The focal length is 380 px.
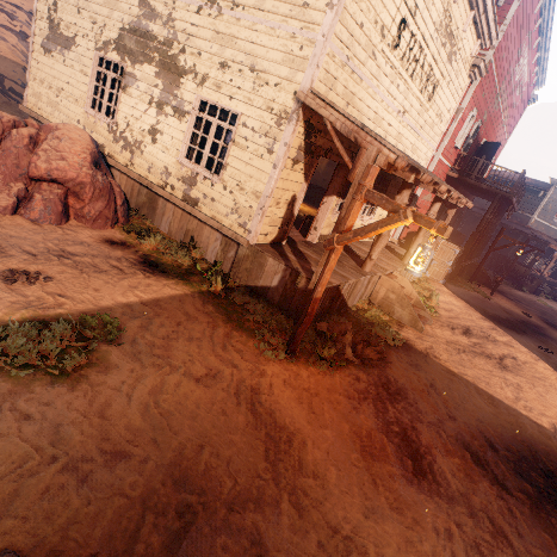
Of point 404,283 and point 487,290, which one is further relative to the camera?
point 487,290

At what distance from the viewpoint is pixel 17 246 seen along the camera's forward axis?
6653mm

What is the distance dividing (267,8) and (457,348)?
30.2 feet

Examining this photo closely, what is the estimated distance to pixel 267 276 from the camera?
8.26 m

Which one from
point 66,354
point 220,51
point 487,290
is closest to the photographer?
point 66,354

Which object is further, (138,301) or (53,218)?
(53,218)

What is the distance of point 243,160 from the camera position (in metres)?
8.34

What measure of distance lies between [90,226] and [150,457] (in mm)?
6297

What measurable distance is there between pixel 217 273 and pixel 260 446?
16.1 feet

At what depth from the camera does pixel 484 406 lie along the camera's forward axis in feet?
25.4

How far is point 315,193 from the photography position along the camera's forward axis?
18406 mm

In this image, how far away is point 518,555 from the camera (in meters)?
4.36

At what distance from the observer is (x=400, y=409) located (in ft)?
21.0

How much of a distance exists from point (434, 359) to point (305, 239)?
4.64 m

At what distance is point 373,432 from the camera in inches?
218

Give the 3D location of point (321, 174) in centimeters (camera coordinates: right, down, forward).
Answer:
(203, -480, 1821)

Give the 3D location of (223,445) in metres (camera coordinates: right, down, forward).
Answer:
(-0.63, 1.92, 4.27)

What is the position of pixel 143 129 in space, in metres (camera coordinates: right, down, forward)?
(-3.39, -3.73, 9.94)

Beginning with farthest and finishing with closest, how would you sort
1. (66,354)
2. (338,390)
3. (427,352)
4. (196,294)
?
(427,352), (196,294), (338,390), (66,354)

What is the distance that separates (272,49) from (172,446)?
24.2 ft

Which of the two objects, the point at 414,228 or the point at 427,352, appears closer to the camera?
the point at 427,352

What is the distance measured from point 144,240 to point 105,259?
153 centimetres

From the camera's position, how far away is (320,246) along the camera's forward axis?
35.1 ft
